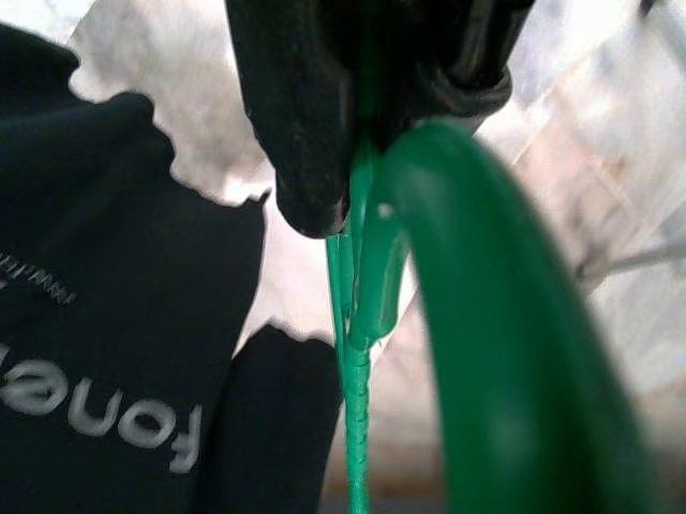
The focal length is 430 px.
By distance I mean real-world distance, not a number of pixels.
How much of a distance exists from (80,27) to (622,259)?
99.4 cm

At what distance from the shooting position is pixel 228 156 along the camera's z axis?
69.4cm

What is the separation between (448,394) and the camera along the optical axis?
2.24 inches

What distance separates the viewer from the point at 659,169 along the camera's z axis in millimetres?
764

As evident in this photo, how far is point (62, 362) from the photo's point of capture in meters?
0.214

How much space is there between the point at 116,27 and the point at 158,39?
0.193ft

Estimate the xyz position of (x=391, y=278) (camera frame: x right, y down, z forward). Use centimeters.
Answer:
(0.9, 0.3, 7.9)

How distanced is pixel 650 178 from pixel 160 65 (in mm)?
850

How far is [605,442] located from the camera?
51 mm

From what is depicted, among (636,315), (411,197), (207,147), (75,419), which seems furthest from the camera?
(636,315)

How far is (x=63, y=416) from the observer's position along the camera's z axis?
7.81 inches

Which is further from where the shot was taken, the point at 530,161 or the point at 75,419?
the point at 530,161

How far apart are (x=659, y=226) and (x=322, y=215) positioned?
956 mm

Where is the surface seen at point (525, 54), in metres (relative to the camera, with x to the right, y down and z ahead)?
(0.283, -0.326, 0.660)

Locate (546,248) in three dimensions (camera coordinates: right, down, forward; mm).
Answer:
(31, -2, 66)

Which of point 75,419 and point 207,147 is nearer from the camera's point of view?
point 75,419

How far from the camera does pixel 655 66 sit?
0.680 m

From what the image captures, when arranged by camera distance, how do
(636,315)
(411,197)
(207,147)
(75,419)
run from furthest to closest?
(636,315) > (207,147) > (75,419) > (411,197)

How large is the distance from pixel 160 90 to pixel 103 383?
0.557m

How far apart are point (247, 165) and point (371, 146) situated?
2.193ft

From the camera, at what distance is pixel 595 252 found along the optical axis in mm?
831

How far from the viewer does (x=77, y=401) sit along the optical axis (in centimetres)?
20.7

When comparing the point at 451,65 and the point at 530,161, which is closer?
the point at 451,65
